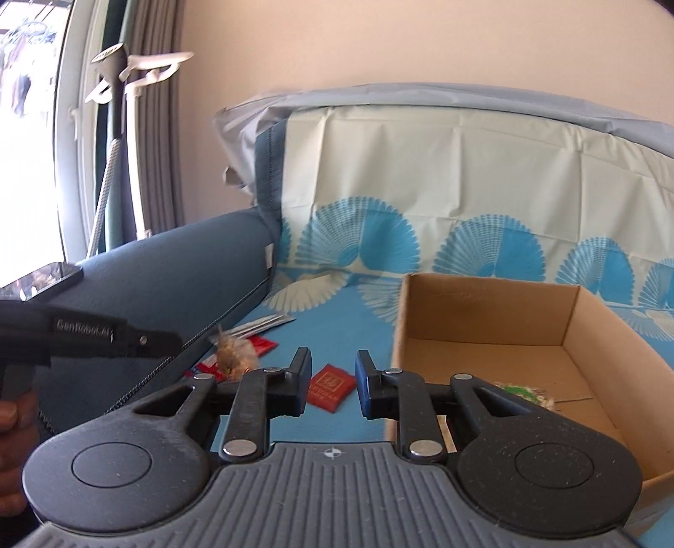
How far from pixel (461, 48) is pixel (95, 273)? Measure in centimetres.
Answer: That's roughly 97.4 cm.
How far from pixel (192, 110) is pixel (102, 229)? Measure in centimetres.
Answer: That's roughly 50.7 cm.
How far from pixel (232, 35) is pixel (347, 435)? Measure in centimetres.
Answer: That's roughly 114.0 cm.
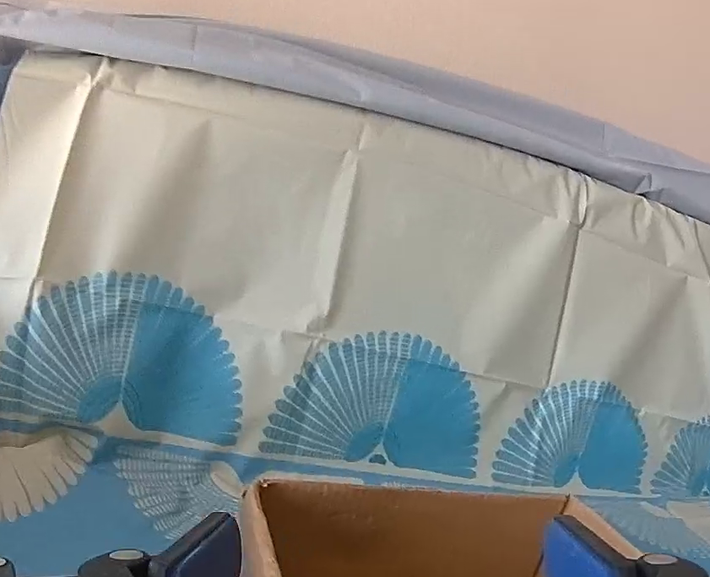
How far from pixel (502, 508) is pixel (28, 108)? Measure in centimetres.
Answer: That's roughly 60.8 cm.
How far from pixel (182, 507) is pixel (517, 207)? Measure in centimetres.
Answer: That's roughly 52.7 cm.
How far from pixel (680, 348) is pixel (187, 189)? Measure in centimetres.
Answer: That's roughly 72.7 cm.
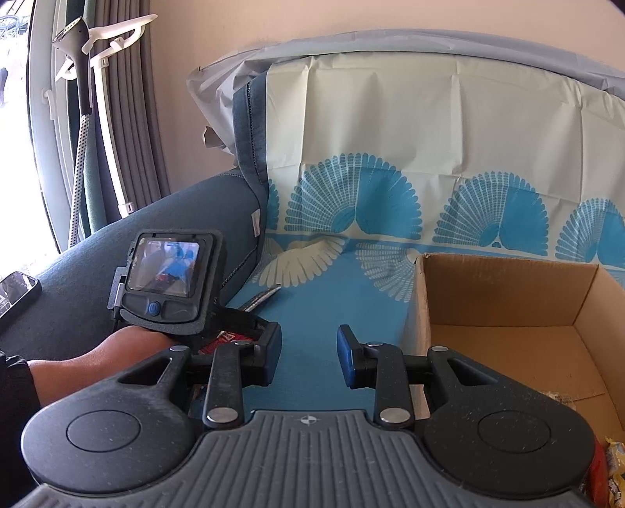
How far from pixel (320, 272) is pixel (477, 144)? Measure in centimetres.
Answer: That's roughly 39.4 cm.
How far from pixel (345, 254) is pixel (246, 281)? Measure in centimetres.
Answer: That's roughly 18.6 cm.
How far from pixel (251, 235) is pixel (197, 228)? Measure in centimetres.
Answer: That's roughly 14.7 cm.
